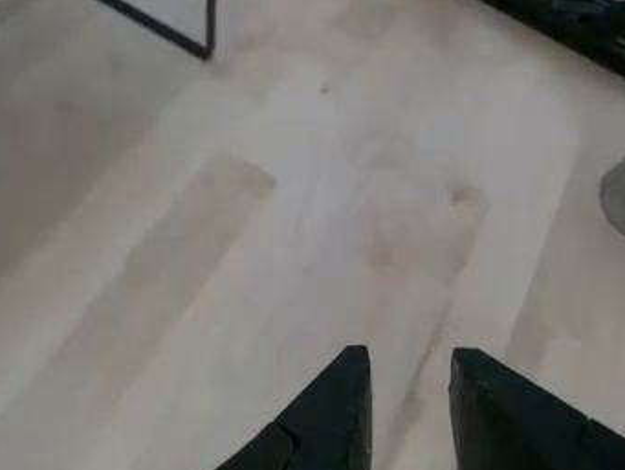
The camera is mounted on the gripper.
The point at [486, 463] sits 8.2 centimetres from the camera.
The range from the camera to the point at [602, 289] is 42.0 centimetres.
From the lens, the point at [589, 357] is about 38.9 centimetres away.
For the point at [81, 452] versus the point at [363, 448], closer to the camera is the point at [363, 448].
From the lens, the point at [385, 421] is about 34.5 centimetres away.
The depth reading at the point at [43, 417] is 31.5 centimetres.
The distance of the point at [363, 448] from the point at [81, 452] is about 27.3 centimetres.
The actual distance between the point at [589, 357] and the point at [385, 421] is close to 15.5 centimetres.
